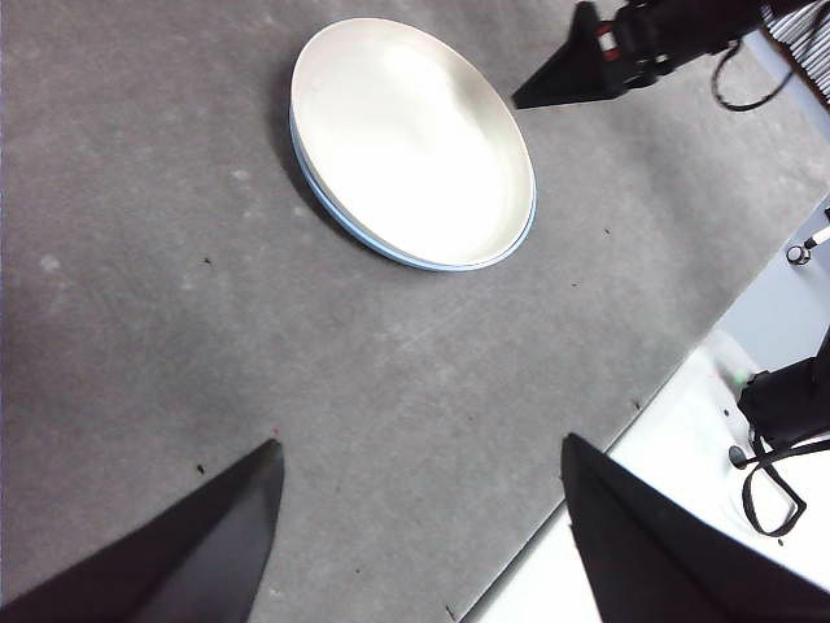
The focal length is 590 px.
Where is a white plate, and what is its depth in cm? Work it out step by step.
Position in the image: (410, 148)
Edges: (306, 44), (512, 250)
Size in pixels = √((512 − 306)² + (250 − 44)²) = 291 px
True size ≈ 20.6 cm
Depth = focal length × true size / size in pixels = 590 × 20.6 / 291 = 41.8 cm
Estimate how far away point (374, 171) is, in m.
0.432
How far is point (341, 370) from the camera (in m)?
0.362
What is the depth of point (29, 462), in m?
0.274
